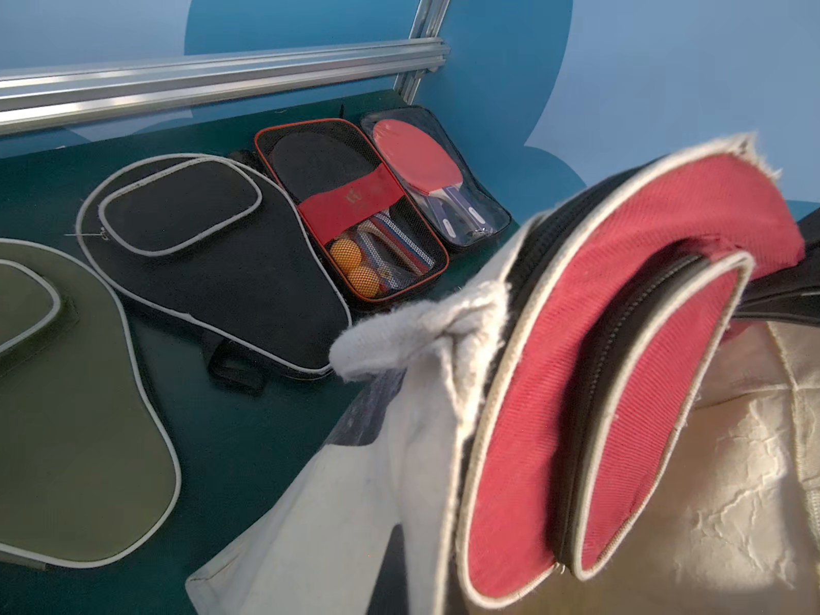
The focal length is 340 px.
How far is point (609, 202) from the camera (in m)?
0.08
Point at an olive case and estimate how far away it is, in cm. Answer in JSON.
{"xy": [34, 400], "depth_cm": 25.0}
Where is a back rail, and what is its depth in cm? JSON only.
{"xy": [140, 74], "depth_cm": 35.4}
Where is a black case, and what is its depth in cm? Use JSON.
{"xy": [226, 266], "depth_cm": 33.2}
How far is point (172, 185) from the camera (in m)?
0.34
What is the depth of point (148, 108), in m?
0.36
